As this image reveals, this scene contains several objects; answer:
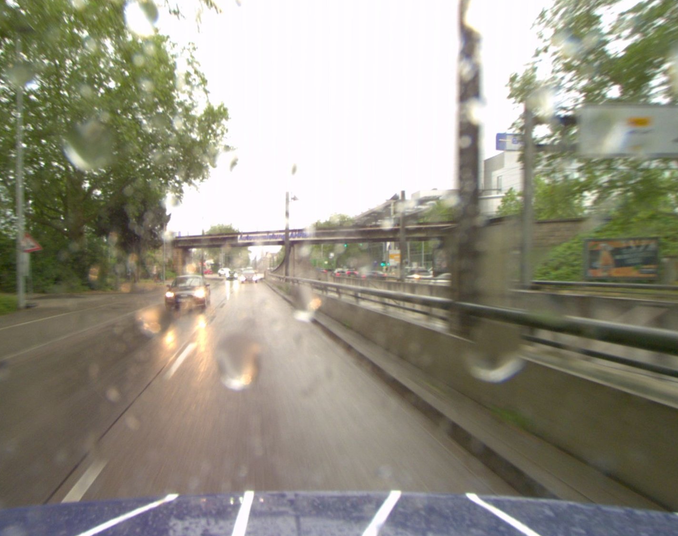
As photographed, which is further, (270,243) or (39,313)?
(270,243)

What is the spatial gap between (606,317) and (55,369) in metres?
14.3

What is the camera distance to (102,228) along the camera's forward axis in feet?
121

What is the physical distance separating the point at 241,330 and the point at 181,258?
57.8 m

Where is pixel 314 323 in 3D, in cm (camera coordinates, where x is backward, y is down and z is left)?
(-1217, 155, 84)

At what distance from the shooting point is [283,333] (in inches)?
441

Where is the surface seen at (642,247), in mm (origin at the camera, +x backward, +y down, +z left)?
(-33539, -1329, -19165)

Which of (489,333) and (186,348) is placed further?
(186,348)

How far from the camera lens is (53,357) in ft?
25.9

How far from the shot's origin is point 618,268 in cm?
3403

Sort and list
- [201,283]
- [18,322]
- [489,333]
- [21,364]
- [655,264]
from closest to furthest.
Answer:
1. [489,333]
2. [21,364]
3. [18,322]
4. [201,283]
5. [655,264]

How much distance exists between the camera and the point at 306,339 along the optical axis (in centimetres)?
1047

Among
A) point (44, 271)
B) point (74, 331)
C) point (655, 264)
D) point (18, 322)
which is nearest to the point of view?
point (74, 331)

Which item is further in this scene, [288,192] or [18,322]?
[288,192]

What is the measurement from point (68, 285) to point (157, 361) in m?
22.9

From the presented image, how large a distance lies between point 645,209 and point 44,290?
3973 cm

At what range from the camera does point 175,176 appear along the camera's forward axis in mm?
31691

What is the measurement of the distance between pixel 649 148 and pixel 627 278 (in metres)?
18.3

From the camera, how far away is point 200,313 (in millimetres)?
16063

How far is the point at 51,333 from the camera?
9795mm

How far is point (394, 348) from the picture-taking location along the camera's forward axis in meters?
7.10

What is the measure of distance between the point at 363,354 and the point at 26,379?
18.9ft

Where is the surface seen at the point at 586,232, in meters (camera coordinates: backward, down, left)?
(-43.52, -3.07, -20.66)
